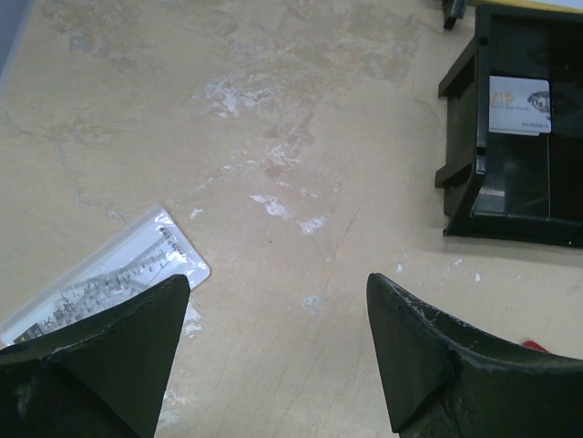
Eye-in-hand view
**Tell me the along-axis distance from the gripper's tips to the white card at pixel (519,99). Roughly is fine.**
23cm forward.

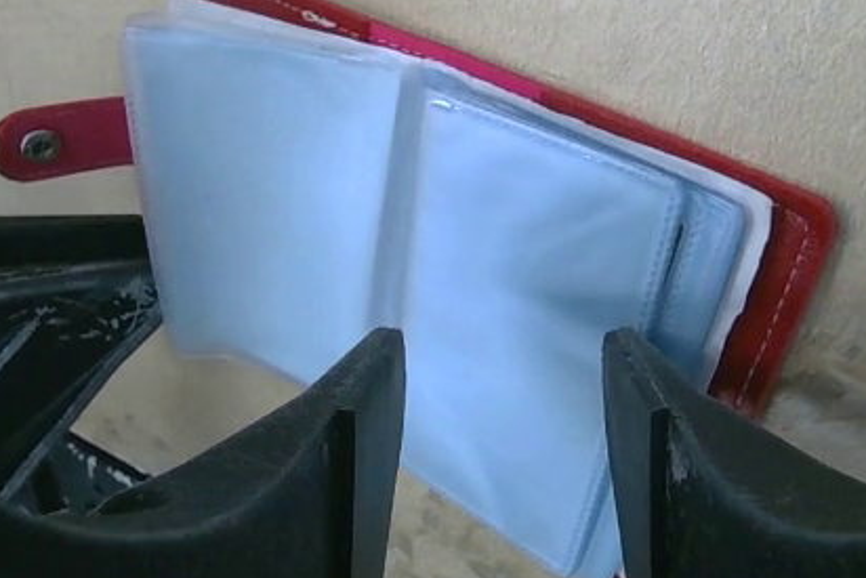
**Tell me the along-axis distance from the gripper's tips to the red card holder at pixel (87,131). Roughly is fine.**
7cm forward.

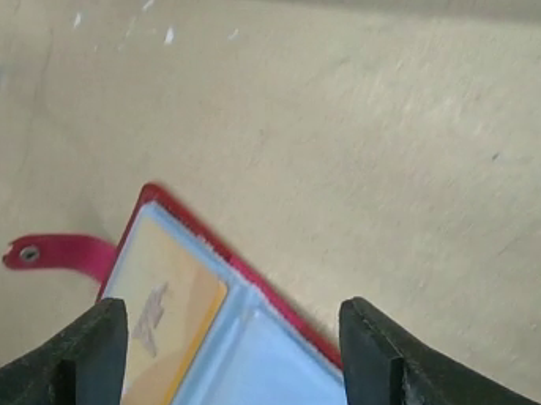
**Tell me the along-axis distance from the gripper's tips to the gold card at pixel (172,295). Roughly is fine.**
7cm forward.

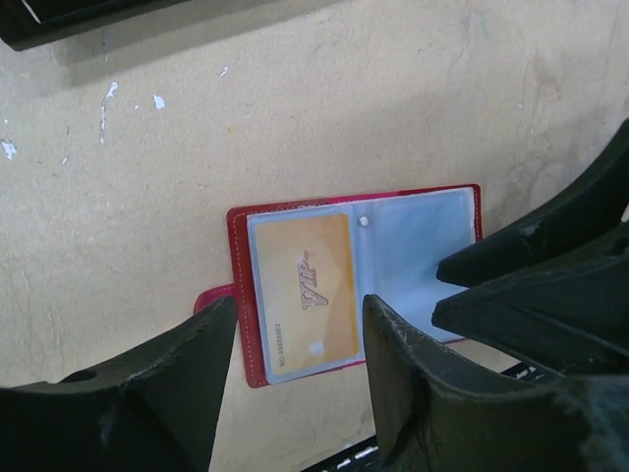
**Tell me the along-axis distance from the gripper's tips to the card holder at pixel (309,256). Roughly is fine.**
6cm forward.

